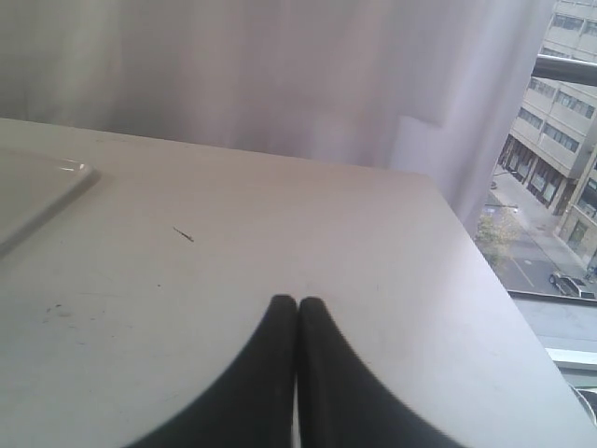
[request] Quick one: depth of point (178, 191) (mm)? Return JSON.
[reply] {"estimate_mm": 581}
[request] Is it point (562, 291) or point (298, 215) that's farther from the camera? Return JSON.
[reply] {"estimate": "point (562, 291)"}
[request] At what distance from the camera does point (491, 435) appear (mm)? Return JSON.
[reply] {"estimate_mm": 315}
[request] Out of point (71, 174) and point (218, 32), which is closer in? Return JSON.
[reply] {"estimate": "point (71, 174)"}
[request] Give the 3D distance separating point (71, 174) and point (218, 32). (in mm) Return JSON.
[reply] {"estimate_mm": 301}
